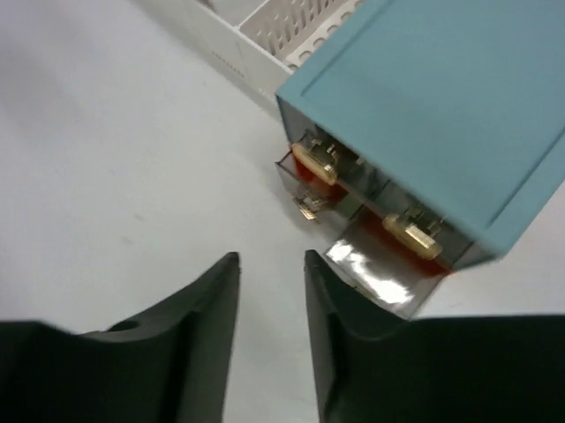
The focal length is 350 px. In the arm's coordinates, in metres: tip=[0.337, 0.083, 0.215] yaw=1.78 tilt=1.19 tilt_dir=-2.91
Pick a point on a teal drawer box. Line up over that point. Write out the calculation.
Teal drawer box: pixel (440, 90)
Where the gripper would land: (293, 296)
Offset right in the image ≈ 0.097 m
Offset up in the image ≈ 0.106 m
Image right, in the arm's axes = (cos(yaw), sin(yaw)) = (cos(1.78), sin(1.78)) = (-0.208, 0.978)
Image up, in the arm's axes = (-sin(yaw), cos(yaw)) = (-0.978, -0.208)
Move = offset right * image right + offset up * image up = 0.097 * (-0.208, 0.978) + 0.106 * (-0.978, -0.208) = (-0.124, 0.073) m
Target = tip + move = (0.337, 0.083) + (-0.124, 0.073) = (0.213, 0.156) m
Distance to move = sqrt((-0.124)^2 + 0.073^2) = 0.144 m
Already lined up (within 0.02 m)? 0.144 >= 0.02, so no
